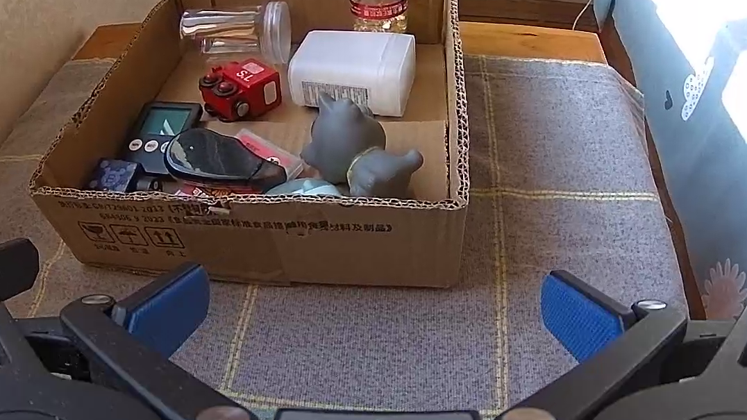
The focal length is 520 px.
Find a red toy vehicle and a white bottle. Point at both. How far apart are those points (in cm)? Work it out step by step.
Red toy vehicle: at (246, 89), depth ≈ 36.8 cm
White bottle: at (365, 67), depth ≈ 35.6 cm
Difference in the image plane ≈ 8.8 cm
Depth difference = 36.8 − 35.6 = 1.2 cm
Total distance = √(difference in the image plane² + depth difference²) = √(8.8² + 1.2²) = 8.9 cm
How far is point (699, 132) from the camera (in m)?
0.771
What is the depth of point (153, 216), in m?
0.255
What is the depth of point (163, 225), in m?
0.262
